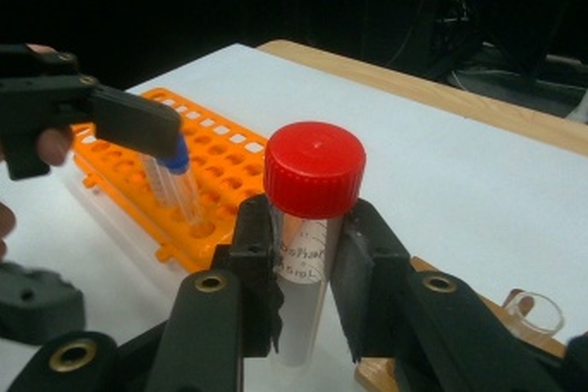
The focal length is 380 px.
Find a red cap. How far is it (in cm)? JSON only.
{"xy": [315, 152], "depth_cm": 6.4}
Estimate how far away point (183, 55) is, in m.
1.30
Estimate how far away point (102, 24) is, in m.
1.04
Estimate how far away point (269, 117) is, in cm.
44.7
